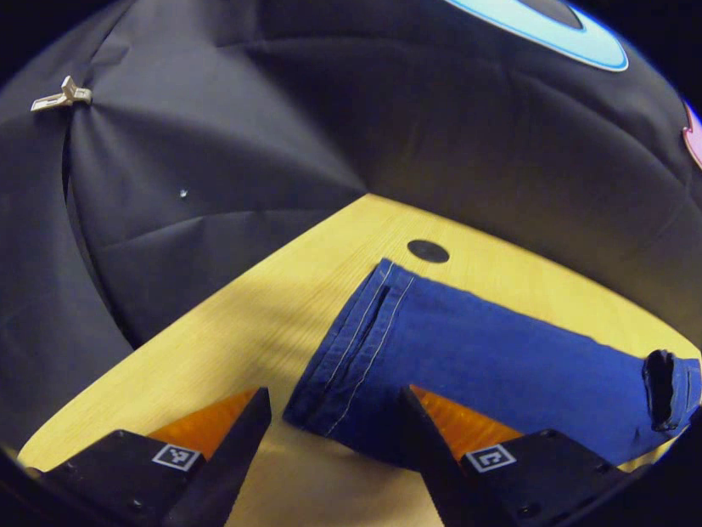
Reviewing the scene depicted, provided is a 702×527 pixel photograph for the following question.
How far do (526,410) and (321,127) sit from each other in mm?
423

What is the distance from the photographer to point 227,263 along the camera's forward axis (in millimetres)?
404

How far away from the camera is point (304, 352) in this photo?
5.88 inches

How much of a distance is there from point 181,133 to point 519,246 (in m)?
0.520

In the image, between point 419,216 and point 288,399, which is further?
point 419,216

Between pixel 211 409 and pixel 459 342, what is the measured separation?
0.154 m

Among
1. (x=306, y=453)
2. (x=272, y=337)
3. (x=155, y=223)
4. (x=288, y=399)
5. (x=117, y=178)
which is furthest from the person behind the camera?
(x=155, y=223)

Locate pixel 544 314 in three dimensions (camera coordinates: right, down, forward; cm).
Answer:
(19.1, 5.4, 21.3)

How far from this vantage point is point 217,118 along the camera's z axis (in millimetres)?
298

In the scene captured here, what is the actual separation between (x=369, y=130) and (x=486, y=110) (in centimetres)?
15.9

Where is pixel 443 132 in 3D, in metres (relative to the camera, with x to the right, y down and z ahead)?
(0.116, -0.185, 0.288)

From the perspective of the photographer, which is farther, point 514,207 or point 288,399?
point 514,207

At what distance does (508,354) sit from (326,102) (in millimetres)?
385

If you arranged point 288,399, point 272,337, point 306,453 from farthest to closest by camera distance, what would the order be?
point 272,337
point 288,399
point 306,453

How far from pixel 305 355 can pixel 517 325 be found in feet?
0.556

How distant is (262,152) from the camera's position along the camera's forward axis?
1.150 ft

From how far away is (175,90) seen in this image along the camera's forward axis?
243 mm

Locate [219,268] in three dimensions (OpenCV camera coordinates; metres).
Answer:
(-0.210, 0.007, 0.399)

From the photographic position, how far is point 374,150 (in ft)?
1.147

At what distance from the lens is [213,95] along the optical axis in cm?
27.5

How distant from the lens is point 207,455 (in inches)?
2.35

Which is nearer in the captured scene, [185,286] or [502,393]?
[502,393]

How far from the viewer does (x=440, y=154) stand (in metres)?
0.314
